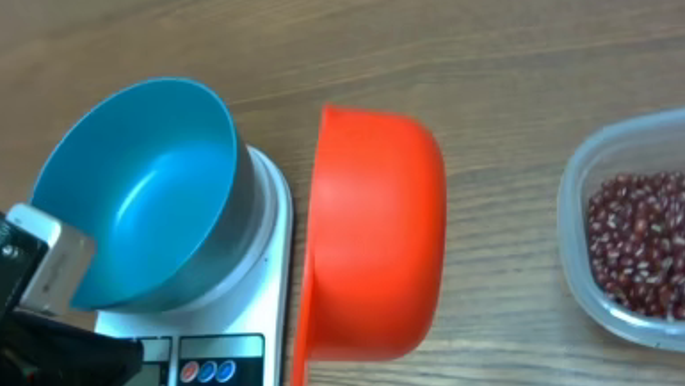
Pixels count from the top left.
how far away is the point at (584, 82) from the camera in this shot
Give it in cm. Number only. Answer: 40.8
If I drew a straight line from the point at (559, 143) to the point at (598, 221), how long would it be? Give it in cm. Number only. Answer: 9.2
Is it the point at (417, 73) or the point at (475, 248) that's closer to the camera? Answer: point at (475, 248)
